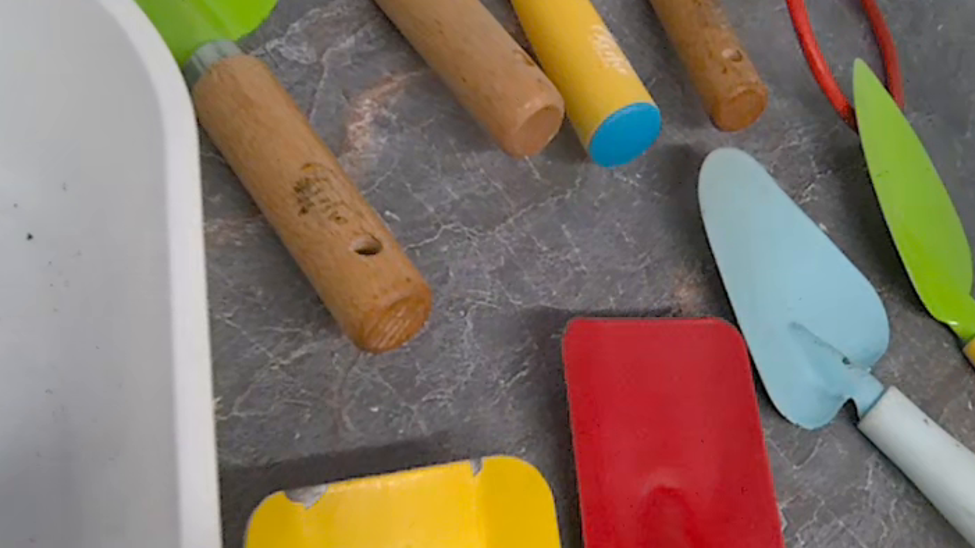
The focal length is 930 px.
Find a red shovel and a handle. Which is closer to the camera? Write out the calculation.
Red shovel: at (675, 473), depth ~ 26.6 cm
Handle: at (285, 166), depth ~ 22.3 cm
Depths: 22.3 < 26.6
Closer: handle
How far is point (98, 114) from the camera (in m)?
0.18
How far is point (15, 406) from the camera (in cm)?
19.2
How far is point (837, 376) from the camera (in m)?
0.32
